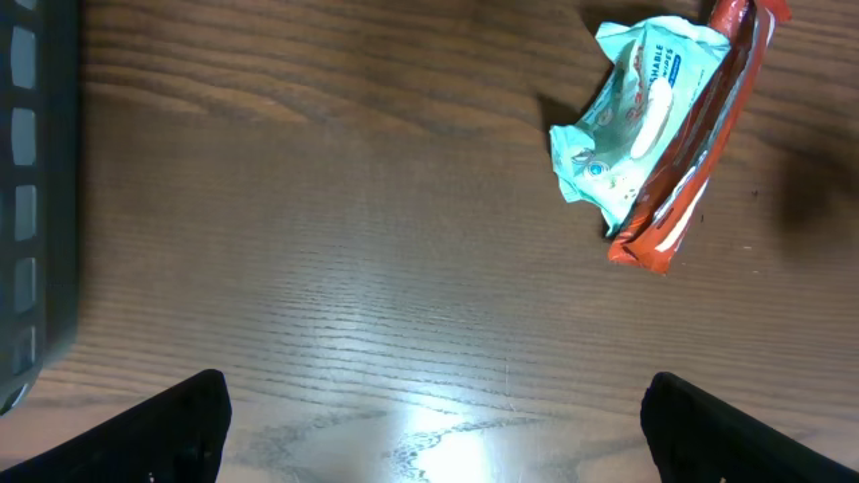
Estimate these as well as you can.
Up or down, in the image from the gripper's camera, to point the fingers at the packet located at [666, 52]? Up
